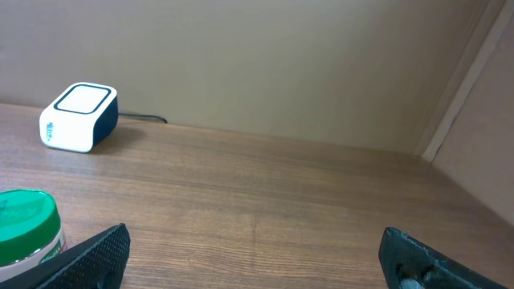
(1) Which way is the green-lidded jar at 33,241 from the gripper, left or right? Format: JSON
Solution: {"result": "left"}
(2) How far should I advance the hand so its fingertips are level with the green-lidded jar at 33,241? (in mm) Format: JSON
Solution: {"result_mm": 80}
